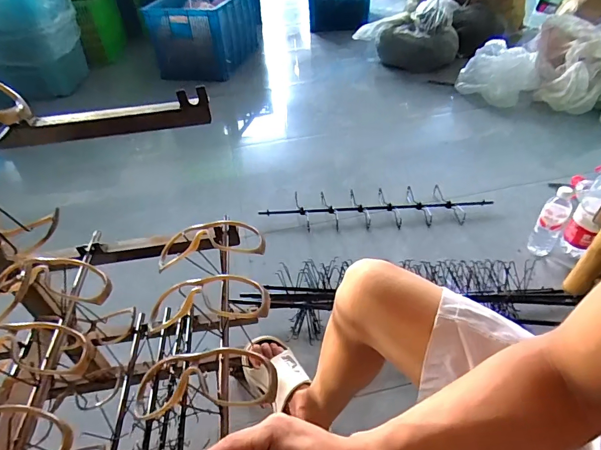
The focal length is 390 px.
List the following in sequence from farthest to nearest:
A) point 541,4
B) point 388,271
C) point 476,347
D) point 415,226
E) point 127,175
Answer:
point 541,4 → point 127,175 → point 415,226 → point 388,271 → point 476,347

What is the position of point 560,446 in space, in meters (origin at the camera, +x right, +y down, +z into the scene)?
(0.210, 0.180, 0.320)

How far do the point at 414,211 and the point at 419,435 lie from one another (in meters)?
0.882

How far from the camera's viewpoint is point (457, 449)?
31.5cm

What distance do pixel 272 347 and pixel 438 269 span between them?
1.392 feet

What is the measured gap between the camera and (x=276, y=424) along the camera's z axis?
11.82 inches

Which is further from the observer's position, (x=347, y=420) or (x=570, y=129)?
(x=570, y=129)

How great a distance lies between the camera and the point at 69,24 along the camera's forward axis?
6.240ft

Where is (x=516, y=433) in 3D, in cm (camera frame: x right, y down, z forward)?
(17.4, 16.8, 31.9)

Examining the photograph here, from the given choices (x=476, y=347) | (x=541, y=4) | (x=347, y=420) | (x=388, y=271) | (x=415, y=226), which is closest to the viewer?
(x=476, y=347)

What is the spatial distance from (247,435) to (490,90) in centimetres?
173.2

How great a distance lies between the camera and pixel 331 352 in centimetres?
56.7

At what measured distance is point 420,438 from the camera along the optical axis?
0.311 m

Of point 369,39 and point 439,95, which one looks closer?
point 439,95

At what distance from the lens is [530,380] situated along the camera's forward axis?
1.058 feet

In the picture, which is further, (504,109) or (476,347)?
(504,109)

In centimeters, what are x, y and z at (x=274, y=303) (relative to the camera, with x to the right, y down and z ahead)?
(-5.7, 17.3, 86.2)

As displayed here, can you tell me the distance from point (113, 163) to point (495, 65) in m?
1.621

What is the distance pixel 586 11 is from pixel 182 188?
2187 mm

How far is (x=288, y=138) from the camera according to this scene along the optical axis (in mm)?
1437

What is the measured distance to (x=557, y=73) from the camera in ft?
5.410

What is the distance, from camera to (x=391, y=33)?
1.901 metres

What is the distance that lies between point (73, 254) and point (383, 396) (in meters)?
0.645
